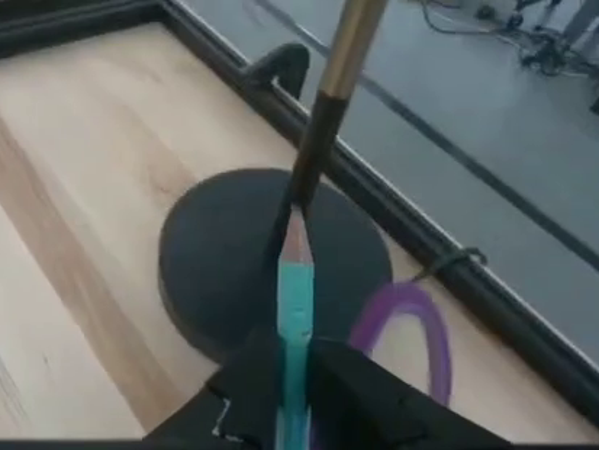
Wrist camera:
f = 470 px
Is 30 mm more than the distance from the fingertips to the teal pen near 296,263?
Yep.
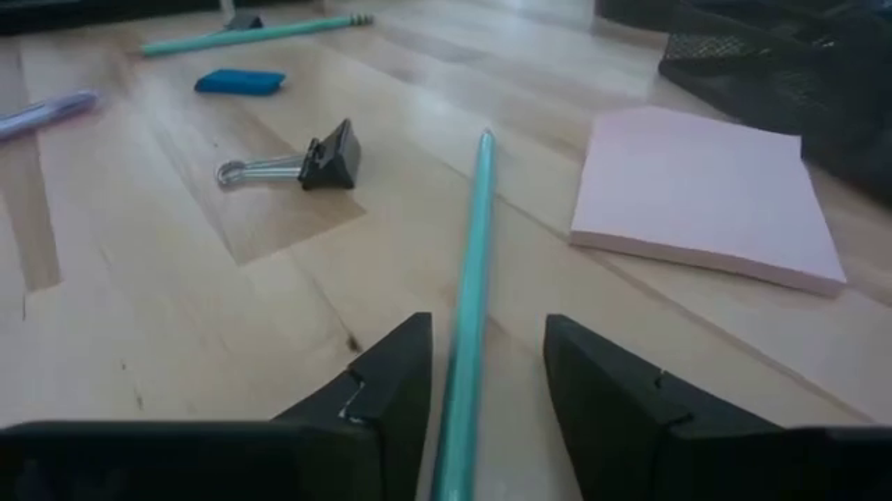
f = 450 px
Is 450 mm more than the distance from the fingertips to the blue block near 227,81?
Yep.
